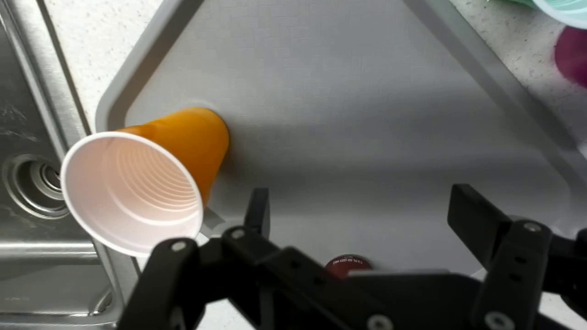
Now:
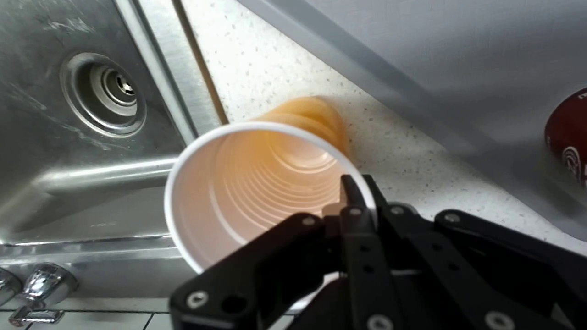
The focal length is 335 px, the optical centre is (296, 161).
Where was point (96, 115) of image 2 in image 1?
[30, 199]
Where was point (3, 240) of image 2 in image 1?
out of view
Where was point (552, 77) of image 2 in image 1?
[322, 248]
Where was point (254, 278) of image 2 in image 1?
on the gripper
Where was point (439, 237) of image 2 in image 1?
on the gripper
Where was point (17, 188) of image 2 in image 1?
out of view
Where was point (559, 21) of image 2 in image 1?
[320, 222]
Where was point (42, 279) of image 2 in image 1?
out of view
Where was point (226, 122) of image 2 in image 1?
hidden
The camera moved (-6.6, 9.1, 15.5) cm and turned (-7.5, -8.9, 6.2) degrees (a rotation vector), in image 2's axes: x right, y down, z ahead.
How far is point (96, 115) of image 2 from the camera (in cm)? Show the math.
Same point in image 1: (30, 199)
Lens distortion: small
Without the rotation = (30, 199) rotated by (7.5, 8.9, -6.2) degrees = (111, 176)
Disparity in y = 176 - 115 = 61 px
Pixels from centre = 176 - 161 = 15 px
Depth = (focal length * move down - pixels from centre * move ahead) / disparity = (335 * 9.1 - 15 * 15.5) / 61 = (3048.5 - 232.5) / 61 = 2816 / 61 = 46.2 cm
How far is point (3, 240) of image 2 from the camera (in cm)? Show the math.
Same point in image 1: out of view, so can't triangulate
Depth: about 43.5 cm
